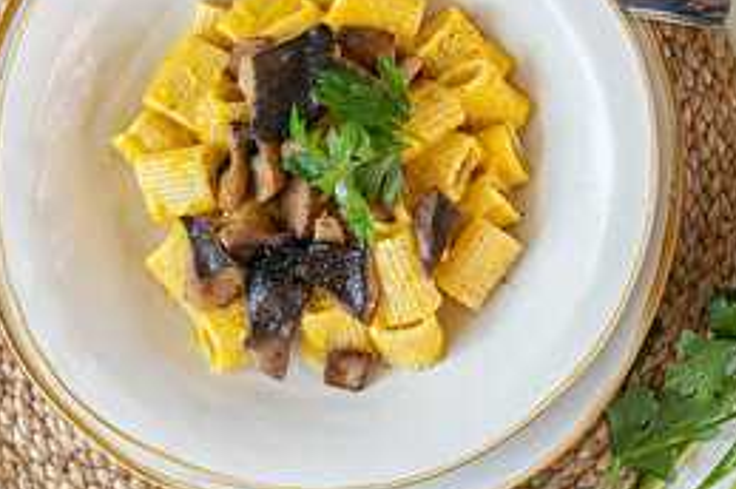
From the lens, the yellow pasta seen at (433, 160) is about 111.0 centimeters away.
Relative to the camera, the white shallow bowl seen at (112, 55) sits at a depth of 113.4 centimeters.
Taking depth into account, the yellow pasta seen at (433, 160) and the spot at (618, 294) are 9.4 centimeters apart.
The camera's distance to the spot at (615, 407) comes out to 110.6 centimeters.
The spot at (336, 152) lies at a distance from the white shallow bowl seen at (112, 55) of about 11.9 centimeters.
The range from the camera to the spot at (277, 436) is 111.8 centimeters.
